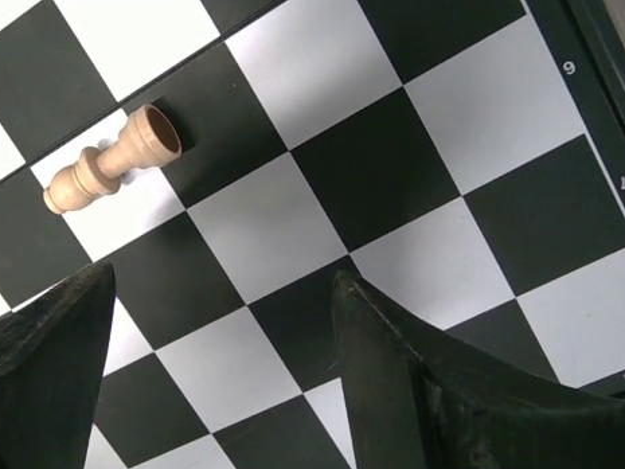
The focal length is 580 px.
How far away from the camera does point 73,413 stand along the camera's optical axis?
0.356 feet

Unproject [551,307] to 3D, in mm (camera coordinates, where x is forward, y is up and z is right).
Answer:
(182, -21, 69)

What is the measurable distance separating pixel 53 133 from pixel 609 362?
180 mm

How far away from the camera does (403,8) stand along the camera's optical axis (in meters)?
0.155

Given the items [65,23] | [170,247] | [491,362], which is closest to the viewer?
[491,362]

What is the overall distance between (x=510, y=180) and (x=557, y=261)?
2.8cm

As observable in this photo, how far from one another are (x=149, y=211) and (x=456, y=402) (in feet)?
0.408

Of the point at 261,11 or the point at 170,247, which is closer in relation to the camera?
the point at 261,11

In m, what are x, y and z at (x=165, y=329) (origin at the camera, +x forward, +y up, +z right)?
(0.185, -0.031, -0.048)

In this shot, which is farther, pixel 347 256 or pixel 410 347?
pixel 347 256

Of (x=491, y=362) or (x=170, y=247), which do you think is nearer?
(x=491, y=362)

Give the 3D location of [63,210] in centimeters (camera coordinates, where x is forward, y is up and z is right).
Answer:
(16.3, 0.7, -7.3)

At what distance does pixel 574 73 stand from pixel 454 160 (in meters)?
0.037

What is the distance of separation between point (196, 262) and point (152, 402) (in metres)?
0.054

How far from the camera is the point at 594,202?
17.2 centimetres

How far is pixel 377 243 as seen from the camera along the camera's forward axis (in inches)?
6.91

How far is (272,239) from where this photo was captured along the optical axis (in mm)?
175

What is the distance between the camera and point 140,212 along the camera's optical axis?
0.566 feet

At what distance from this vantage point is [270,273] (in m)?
0.179

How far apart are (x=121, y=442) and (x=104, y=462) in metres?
0.012

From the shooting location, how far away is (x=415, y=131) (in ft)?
0.543

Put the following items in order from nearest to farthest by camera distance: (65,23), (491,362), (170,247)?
(491,362) → (65,23) → (170,247)

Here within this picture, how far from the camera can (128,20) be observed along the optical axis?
0.509 feet
